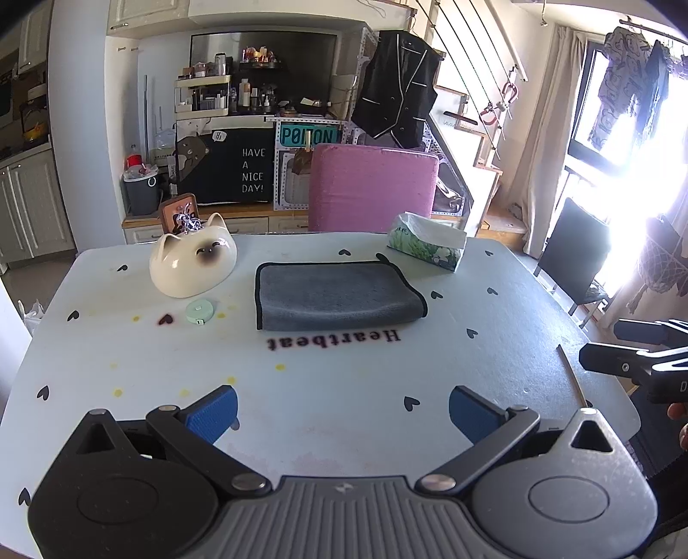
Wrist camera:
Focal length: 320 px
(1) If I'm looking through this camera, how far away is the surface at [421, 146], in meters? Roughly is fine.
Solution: ~1.76 meters.
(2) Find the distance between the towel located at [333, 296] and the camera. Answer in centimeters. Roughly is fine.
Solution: ~58 centimeters.
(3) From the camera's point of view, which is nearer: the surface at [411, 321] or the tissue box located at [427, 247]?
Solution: The surface at [411, 321].
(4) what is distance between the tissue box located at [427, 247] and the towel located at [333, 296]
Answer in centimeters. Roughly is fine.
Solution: ~27 centimeters.
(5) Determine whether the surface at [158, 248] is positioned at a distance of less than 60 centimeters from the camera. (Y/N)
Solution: Y.
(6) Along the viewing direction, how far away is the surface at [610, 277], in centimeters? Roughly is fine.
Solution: ~189 centimeters.
